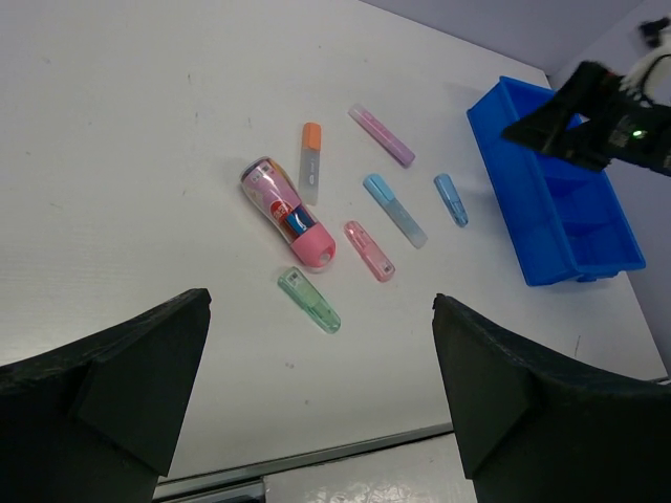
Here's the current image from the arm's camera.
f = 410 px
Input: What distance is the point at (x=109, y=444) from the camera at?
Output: 0.086 metres
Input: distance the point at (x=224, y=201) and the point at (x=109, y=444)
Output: 0.385 metres
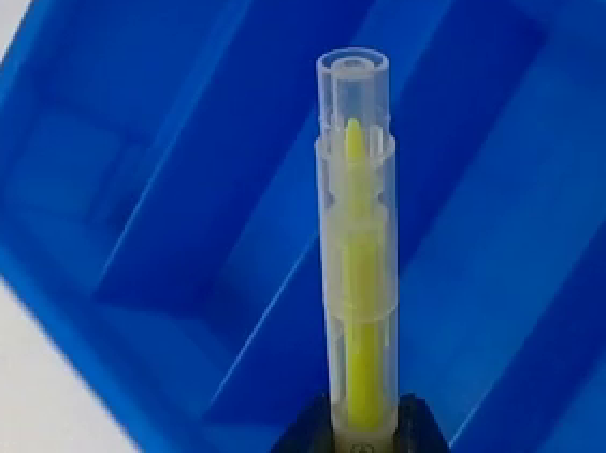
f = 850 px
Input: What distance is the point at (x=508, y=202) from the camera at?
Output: 0.297 metres
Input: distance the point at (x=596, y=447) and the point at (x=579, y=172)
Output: 0.092 metres
